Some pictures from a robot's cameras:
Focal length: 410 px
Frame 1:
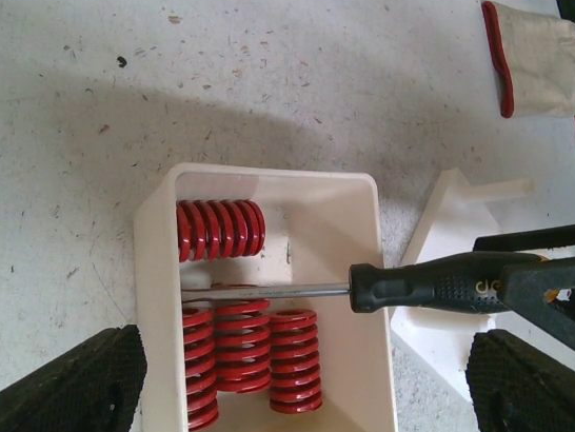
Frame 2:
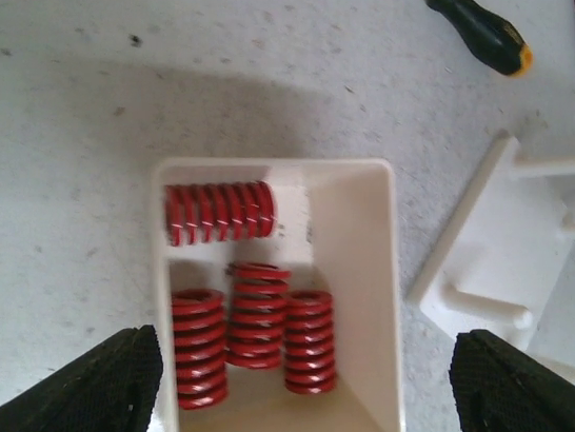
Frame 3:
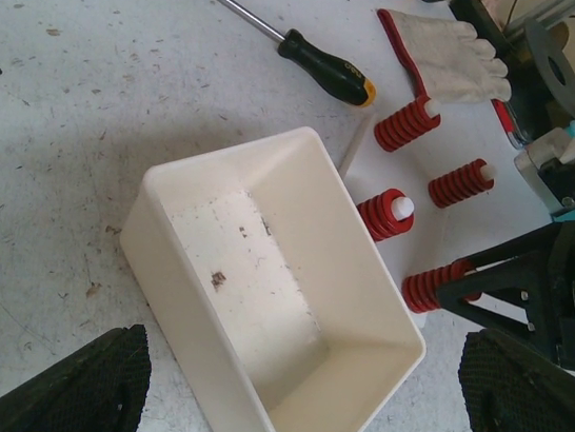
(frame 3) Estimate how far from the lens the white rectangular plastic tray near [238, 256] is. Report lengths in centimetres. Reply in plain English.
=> Roughly 26.1 centimetres.
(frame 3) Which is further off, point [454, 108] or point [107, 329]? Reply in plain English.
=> My answer is point [454, 108].
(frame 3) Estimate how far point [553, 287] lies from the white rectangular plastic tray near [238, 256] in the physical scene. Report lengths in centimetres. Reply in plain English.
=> I get 17.9 centimetres.
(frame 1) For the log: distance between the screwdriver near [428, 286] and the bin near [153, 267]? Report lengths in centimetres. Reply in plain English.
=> Just about 11.5 centimetres.
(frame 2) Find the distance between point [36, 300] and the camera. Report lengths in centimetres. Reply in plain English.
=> Depth: 19.6 centimetres.
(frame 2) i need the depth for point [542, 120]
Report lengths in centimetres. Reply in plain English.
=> Roughly 35.0 centimetres from the viewpoint.
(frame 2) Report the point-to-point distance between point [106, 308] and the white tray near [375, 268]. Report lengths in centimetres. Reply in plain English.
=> My estimate is 13.5 centimetres.
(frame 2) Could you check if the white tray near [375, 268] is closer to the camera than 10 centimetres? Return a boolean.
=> False
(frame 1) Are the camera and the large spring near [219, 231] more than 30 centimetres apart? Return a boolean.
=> False
